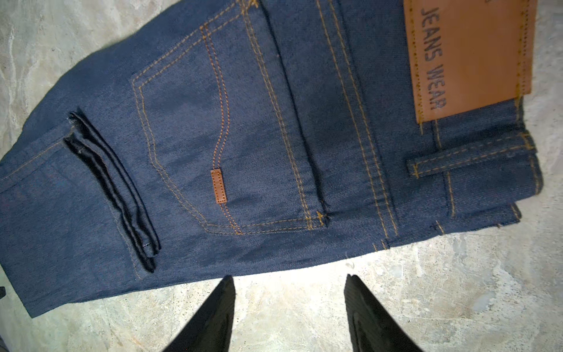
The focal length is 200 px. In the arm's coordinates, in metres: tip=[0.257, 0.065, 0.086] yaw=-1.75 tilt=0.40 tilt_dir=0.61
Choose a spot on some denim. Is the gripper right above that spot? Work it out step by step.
Denim: pixel (266, 91)
Going straight down, the gripper lands at: (309, 227)
Error right in the image ~ -0.034 m
Error up in the image ~ 0.098 m
Image right, in the arm's axes = (cos(yaw), sin(yaw)) = (cos(-1.75), sin(-1.75)) = (-0.178, -0.984)
Image up, in the arm's axes = (-sin(yaw), cos(yaw)) = (0.984, -0.178)
Move = error right * image right + error up * image up = -0.034 * (-0.178, -0.984) + 0.098 * (0.984, -0.178) = (0.102, 0.016) m
Target = tip + move = (0.257, 0.065) + (0.102, 0.016) = (0.359, 0.081) m
Length of the move = sqrt(0.102**2 + 0.016**2) = 0.103 m
Lined up (within 0.02 m)? 0.103 >= 0.02, so no
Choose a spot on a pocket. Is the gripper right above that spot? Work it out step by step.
Pocket: pixel (218, 118)
Going straight down, the gripper lands at: (309, 227)
Error right in the image ~ -0.079 m
Error up in the image ~ 0.079 m
Image right, in the arm's axes = (cos(yaw), sin(yaw)) = (cos(-1.75), sin(-1.75)) = (-0.178, -0.984)
Image up, in the arm's axes = (-sin(yaw), cos(yaw)) = (0.984, -0.178)
Move = error right * image right + error up * image up = -0.079 * (-0.178, -0.984) + 0.079 * (0.984, -0.178) = (0.092, 0.064) m
Target = tip + move = (0.257, 0.065) + (0.092, 0.064) = (0.349, 0.129) m
Length of the move = sqrt(0.092**2 + 0.064**2) = 0.112 m
Lined up (within 0.02 m)? 0.112 >= 0.02, so no
